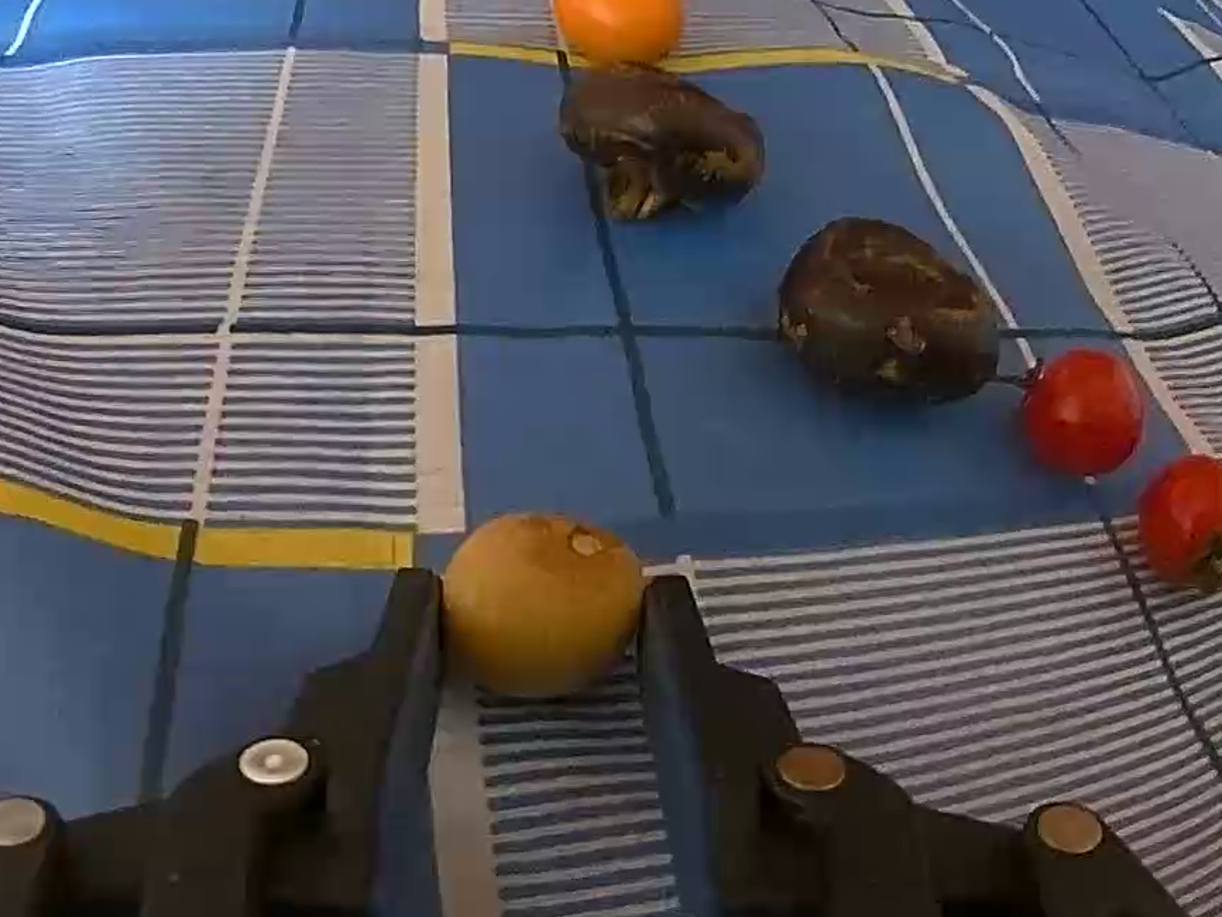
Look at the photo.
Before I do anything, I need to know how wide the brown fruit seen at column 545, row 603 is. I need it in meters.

0.026 m

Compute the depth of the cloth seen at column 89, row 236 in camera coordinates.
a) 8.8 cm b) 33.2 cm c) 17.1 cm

c) 17.1 cm

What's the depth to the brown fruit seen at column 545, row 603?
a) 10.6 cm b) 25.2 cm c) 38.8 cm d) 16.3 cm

a) 10.6 cm

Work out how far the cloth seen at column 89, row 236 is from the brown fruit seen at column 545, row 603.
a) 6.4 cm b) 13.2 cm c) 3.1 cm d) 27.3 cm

b) 13.2 cm

